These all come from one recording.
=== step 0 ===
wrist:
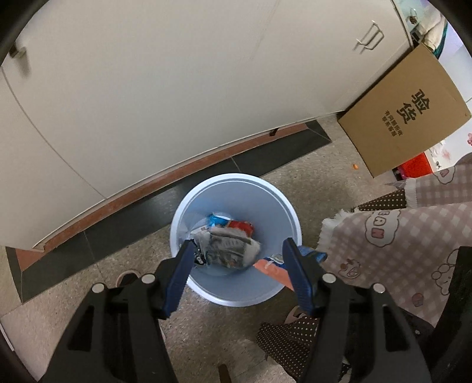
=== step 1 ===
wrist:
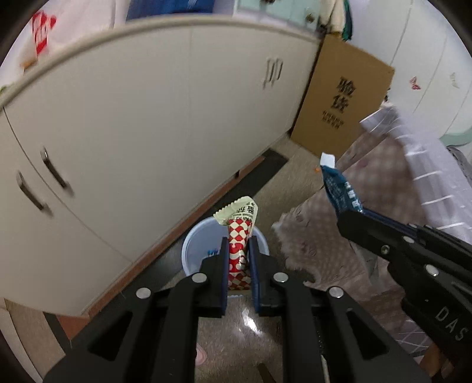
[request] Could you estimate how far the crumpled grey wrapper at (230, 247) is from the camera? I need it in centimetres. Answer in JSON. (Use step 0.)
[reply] {"answer_cm": 47.3}
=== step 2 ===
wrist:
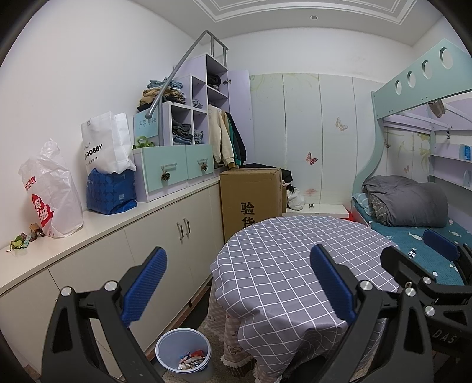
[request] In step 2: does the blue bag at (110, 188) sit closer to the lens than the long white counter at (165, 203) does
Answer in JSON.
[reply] {"answer": true}
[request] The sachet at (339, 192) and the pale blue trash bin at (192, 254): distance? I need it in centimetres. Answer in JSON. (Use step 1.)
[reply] {"answer_cm": 52.2}
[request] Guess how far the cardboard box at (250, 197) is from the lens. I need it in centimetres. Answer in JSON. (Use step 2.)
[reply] {"answer_cm": 133.9}
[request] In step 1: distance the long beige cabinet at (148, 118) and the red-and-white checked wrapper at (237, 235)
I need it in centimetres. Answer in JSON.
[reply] {"answer_cm": 33.5}
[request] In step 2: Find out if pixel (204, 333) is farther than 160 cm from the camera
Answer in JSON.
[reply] {"answer": false}
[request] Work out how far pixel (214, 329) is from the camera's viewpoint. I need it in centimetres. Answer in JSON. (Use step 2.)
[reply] {"answer_cm": 59.0}
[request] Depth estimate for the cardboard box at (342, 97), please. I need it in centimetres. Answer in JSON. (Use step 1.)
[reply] {"answer_cm": 80.6}
